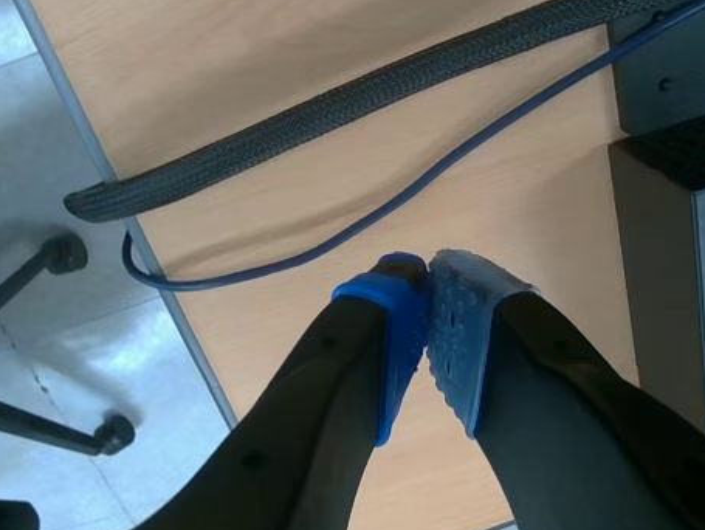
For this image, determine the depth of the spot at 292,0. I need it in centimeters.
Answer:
25.9 cm
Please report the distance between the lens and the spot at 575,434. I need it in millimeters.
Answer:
80 mm
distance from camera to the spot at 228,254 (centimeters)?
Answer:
30.5 cm
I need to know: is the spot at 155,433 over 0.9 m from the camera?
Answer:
yes
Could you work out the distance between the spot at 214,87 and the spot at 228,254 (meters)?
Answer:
0.081 m
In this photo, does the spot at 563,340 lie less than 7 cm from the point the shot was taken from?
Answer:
no
